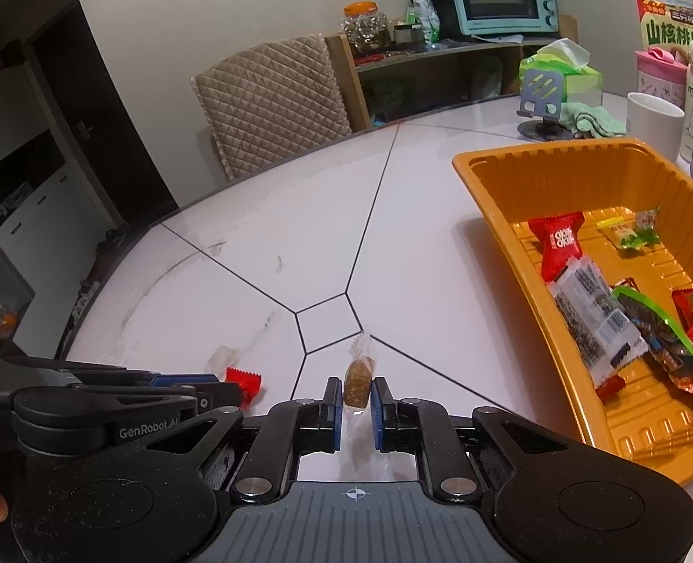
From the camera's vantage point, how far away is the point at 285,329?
0.907ft

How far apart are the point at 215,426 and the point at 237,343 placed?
0.701ft

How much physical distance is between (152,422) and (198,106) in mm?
1327

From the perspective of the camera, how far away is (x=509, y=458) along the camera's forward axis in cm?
6.0

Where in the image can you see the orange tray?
(506, 213)

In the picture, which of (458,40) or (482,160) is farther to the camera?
(458,40)

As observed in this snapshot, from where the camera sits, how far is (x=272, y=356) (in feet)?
0.851

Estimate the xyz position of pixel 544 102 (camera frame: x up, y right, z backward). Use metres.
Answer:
(0.246, 0.263, -0.370)

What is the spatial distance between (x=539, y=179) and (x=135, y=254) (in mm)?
552

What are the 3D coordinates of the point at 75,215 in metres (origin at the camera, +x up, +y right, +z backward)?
(0.551, -2.136, -2.107)

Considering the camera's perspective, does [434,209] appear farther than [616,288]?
Yes

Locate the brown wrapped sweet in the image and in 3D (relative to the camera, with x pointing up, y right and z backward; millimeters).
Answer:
(357,382), at (-40, 5, -137)

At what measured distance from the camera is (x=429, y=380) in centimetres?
21.0

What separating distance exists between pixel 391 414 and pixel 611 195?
32.2cm

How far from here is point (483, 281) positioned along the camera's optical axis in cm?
25.6

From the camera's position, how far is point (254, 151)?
1.053 metres

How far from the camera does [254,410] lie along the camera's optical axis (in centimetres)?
22.8

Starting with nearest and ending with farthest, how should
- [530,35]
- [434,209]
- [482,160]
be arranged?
[482,160] → [434,209] → [530,35]

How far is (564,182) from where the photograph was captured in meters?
0.263
